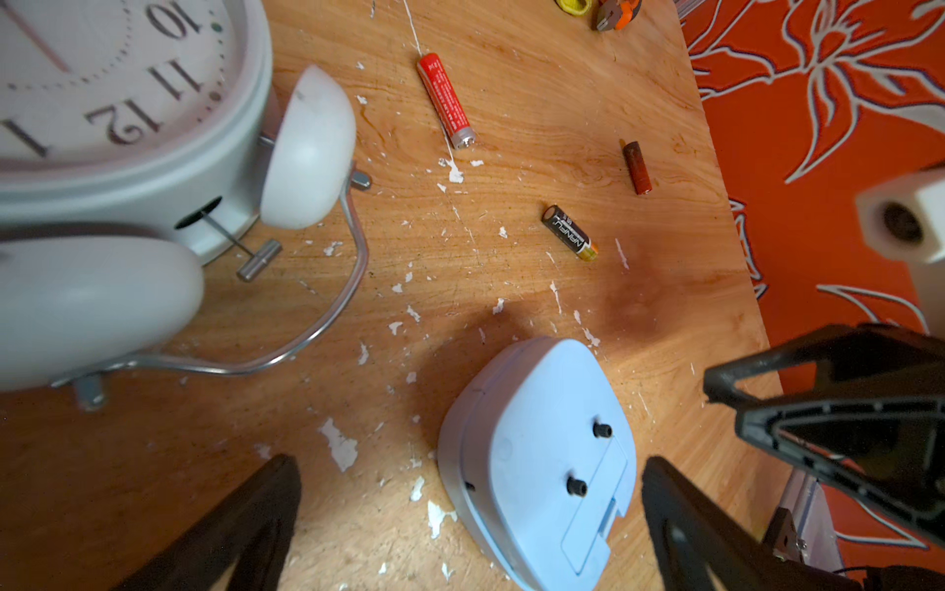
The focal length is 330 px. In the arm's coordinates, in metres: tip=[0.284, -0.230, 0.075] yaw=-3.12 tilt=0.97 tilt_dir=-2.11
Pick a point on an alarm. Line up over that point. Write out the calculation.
Alarm: pixel (149, 152)
Going straight down, the gripper lands at: (394, 449)
Error right in the picture: about -0.086 m
Error up in the picture: about 0.068 m
Picture right, in the arm's axes = (cos(yaw), sin(yaw)) = (cos(-3.12), sin(-3.12)) = (-1.000, -0.022)
Picture up, in the arm's axes = (-sin(yaw), cos(yaw)) = (0.022, -1.000)
Move = error right * picture right + error up * picture up = -0.086 * (-1.000, -0.022) + 0.068 * (0.022, -1.000) = (0.087, -0.066) m
New position = tip + move = (0.284, -0.230) + (0.087, -0.066) = (0.371, -0.296) m
Distance to move = sqrt(0.087^2 + (-0.066)^2) = 0.109 m
Lined up to begin with (within 0.02 m)? 0.109 >= 0.02, so no
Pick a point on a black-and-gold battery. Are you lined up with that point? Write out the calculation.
Black-and-gold battery: pixel (556, 218)
Going straight down, the gripper lands at: (394, 449)
Error right in the picture: about 0.099 m
Error up in the picture: about 0.128 m
Picture right, in the arm's axes = (cos(yaw), sin(yaw)) = (cos(-3.12), sin(-3.12)) = (-1.000, -0.022)
Picture up, in the arm's axes = (-sin(yaw), cos(yaw)) = (0.022, -1.000)
Move = error right * picture right + error up * picture up = 0.099 * (-1.000, -0.022) + 0.128 * (0.022, -1.000) = (-0.096, -0.130) m
New position = tip + move = (0.284, -0.230) + (-0.096, -0.130) = (0.188, -0.360) m
Distance to move = sqrt((-0.096)^2 + (-0.130)^2) = 0.162 m
Lined up (within 0.02 m)? 0.162 >= 0.02, so no
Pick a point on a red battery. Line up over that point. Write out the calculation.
Red battery: pixel (431, 68)
Going straight down, the gripper lands at: (394, 449)
Error right in the picture: about 0.000 m
Error up in the picture: about 0.181 m
Picture right, in the arm's axes = (cos(yaw), sin(yaw)) = (cos(-3.12), sin(-3.12)) = (-1.000, -0.022)
Picture up, in the arm's axes = (-sin(yaw), cos(yaw)) = (0.022, -1.000)
Move = error right * picture right + error up * picture up = 0.000 * (-1.000, -0.022) + 0.181 * (0.022, -1.000) = (0.004, -0.181) m
New position = tip + move = (0.284, -0.230) + (0.004, -0.181) = (0.288, -0.411) m
Distance to move = sqrt(0.004^2 + (-0.181)^2) = 0.181 m
Lined up to begin with (within 0.02 m)? 0.181 >= 0.02, so no
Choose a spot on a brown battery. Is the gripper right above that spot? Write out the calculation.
Brown battery: pixel (631, 150)
Going straight down, the gripper lands at: (394, 449)
Error right in the picture: about 0.222 m
Error up in the picture: about 0.237 m
Picture right, in the arm's axes = (cos(yaw), sin(yaw)) = (cos(-3.12), sin(-3.12)) = (-1.000, -0.022)
Picture up, in the arm's axes = (-sin(yaw), cos(yaw)) = (0.022, -1.000)
Move = error right * picture right + error up * picture up = 0.222 * (-1.000, -0.022) + 0.237 * (0.022, -1.000) = (-0.217, -0.242) m
New position = tip + move = (0.284, -0.230) + (-0.217, -0.242) = (0.067, -0.472) m
Distance to move = sqrt((-0.217)^2 + (-0.242)^2) = 0.325 m
Lined up (within 0.02 m)? 0.325 >= 0.02, so no
